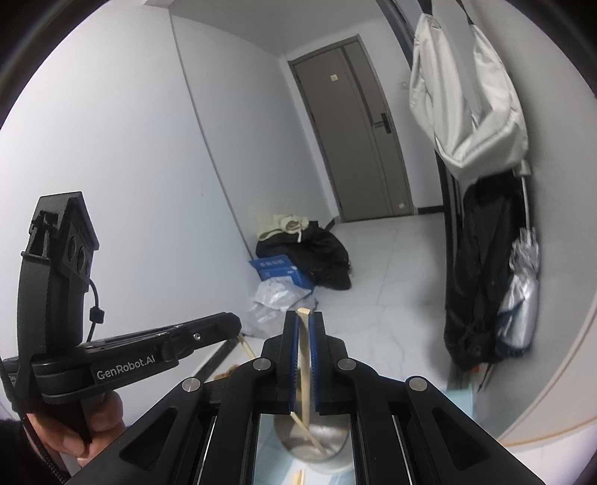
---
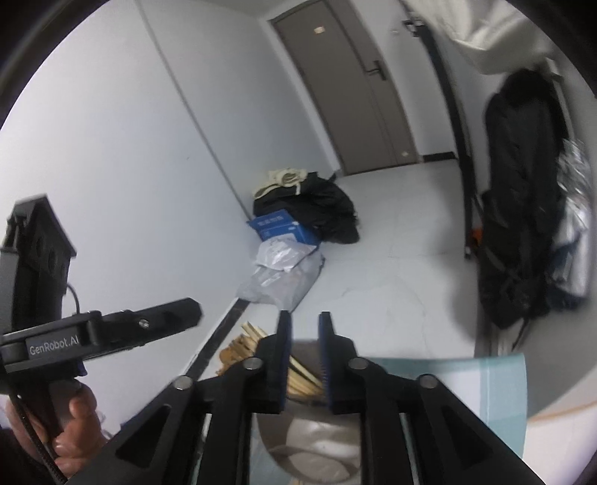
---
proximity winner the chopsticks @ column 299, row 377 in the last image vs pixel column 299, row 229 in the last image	the chopsticks @ column 299, row 377 in the last image
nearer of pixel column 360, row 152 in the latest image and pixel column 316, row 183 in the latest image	pixel column 316, row 183 in the latest image
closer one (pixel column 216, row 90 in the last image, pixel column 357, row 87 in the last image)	pixel column 216, row 90 in the last image
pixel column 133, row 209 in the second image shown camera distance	76 centimeters
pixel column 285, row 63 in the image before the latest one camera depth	186 centimeters
